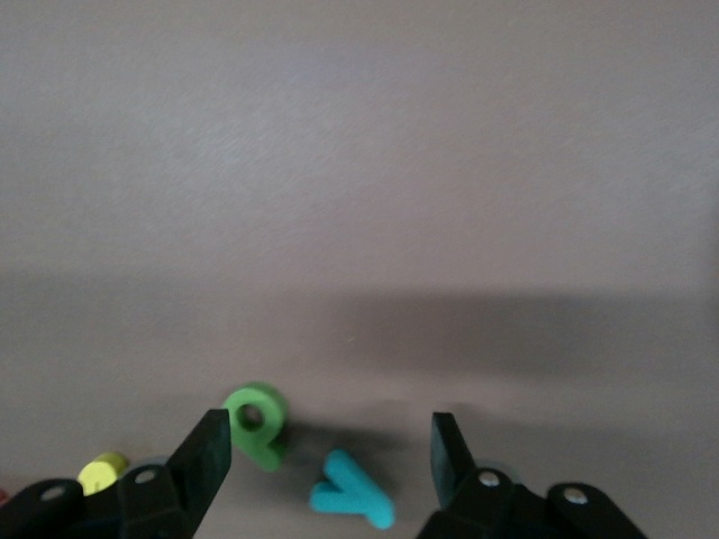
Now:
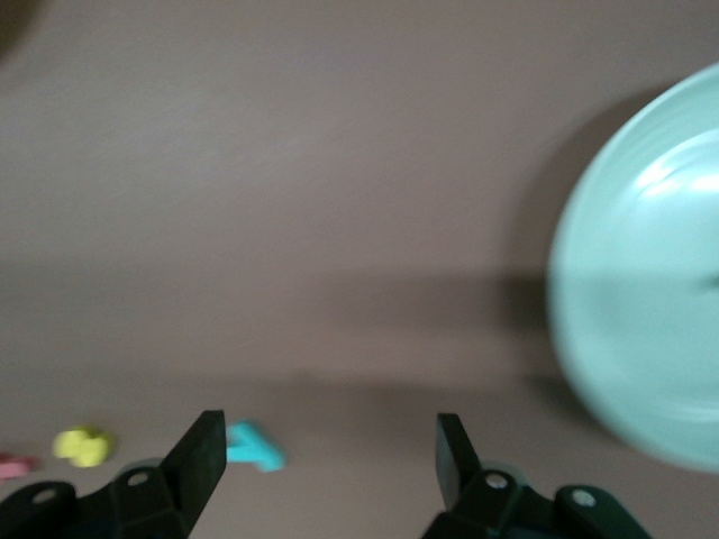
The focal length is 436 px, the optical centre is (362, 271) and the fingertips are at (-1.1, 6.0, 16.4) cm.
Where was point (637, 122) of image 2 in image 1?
out of view
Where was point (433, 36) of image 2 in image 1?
out of view
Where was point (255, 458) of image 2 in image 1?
[363, 508]
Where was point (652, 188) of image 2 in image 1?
out of view
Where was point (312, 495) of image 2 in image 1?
out of view
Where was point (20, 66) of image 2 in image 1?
out of view
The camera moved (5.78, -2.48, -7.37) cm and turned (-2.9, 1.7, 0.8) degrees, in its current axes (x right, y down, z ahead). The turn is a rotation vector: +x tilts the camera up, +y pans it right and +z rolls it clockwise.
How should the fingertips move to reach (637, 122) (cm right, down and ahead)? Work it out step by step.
Same point in image 1: out of view, so can't triangulate
Depth ≈ 19.7 cm
Right of the camera ≈ 12.6 cm
Down from the camera ≈ -6.8 cm
From the fingertips = (right, down, depth) - fingertips = (12.6, -6.8, 19.7) - (-1.1, 6.0, 16.4) = (13.7, -12.8, 3.3) cm
Would the fingertips close on that exact spot? no
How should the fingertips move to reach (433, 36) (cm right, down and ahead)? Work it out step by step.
Same point in image 1: out of view, so can't triangulate
Depth ≈ 21.8 cm
Right of the camera ≈ 3.6 cm
Down from the camera ≈ -11.9 cm
From the fingertips = (right, down, depth) - fingertips = (3.6, -11.9, 21.8) - (-1.1, 6.0, 16.4) = (4.7, -17.9, 5.4) cm
Would the fingertips close on that exact spot? no
